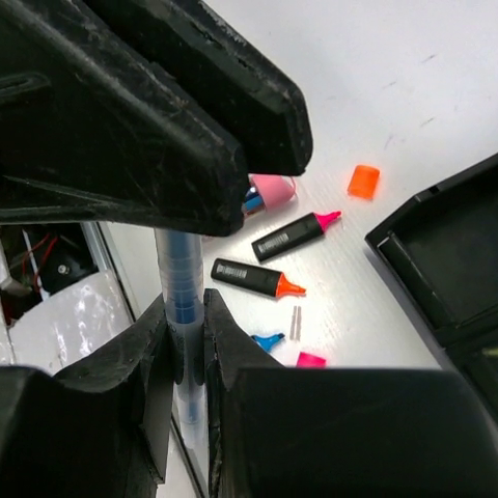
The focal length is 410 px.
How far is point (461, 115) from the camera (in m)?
0.438
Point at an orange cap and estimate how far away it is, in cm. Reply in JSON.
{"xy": [365, 181], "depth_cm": 43.0}
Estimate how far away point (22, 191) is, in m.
0.098
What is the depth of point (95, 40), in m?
0.064
